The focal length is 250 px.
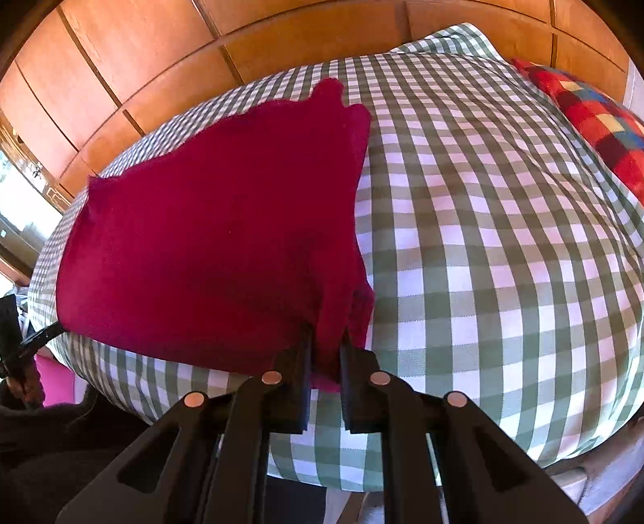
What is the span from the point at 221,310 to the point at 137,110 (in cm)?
75.2

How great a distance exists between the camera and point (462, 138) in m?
0.18

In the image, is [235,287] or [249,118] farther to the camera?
[249,118]

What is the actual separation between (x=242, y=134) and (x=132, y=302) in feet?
0.61

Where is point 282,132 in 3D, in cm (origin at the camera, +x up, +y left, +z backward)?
(11.7, 3.5, -20.2)

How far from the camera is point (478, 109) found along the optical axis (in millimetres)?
204

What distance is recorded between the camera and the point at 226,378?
13.6 centimetres

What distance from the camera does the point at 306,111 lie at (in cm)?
20.6

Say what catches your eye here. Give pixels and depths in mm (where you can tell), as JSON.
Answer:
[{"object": "bright patchwork cushion", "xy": [595, 119]}, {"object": "green-and-white gingham bedcover", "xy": [504, 249], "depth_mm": 121}, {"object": "crimson knit garment", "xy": [209, 225], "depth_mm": 176}]

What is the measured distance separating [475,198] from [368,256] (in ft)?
0.29

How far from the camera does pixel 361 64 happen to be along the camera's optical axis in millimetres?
330

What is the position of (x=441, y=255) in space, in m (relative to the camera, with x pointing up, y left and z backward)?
(0.004, -0.069, -0.132)

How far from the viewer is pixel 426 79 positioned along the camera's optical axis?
0.27 m

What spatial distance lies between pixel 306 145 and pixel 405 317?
0.493ft

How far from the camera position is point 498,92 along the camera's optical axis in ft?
0.72

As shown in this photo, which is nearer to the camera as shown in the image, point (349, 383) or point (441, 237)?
point (349, 383)

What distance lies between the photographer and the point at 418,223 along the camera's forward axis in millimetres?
147

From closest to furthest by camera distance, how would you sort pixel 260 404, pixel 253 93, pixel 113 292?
1. pixel 260 404
2. pixel 113 292
3. pixel 253 93
